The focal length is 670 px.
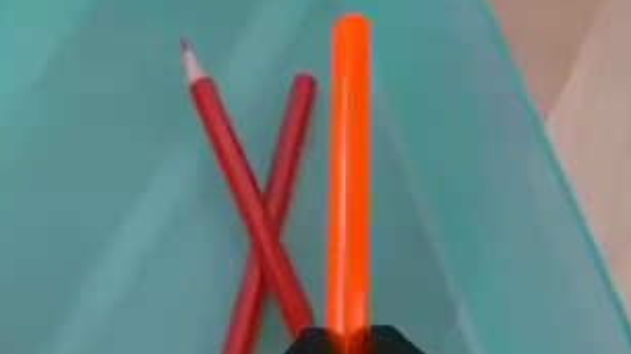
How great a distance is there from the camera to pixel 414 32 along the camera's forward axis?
216mm

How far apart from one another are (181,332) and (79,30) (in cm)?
10.0

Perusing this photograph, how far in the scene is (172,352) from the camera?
17.5 cm

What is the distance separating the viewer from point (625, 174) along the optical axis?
202 millimetres

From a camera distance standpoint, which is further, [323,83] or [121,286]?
[323,83]

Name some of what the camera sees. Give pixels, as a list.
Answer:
- orange pencil (346, 172)

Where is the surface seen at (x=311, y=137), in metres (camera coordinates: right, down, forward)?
(-0.002, -0.011, 0.200)

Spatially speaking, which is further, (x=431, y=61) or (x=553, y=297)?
(x=431, y=61)

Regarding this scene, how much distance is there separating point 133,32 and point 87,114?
0.101ft

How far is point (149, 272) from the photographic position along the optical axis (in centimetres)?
18.3

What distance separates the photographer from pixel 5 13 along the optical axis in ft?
0.691

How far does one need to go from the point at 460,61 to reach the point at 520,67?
1.9cm

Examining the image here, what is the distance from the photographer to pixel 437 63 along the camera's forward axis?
8.36 inches

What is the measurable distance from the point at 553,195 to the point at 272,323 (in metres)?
0.090

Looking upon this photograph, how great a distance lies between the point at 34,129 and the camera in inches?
7.74

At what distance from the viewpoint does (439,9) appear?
0.219m

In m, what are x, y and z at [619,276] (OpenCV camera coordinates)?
(0.085, 0.028, 0.190)
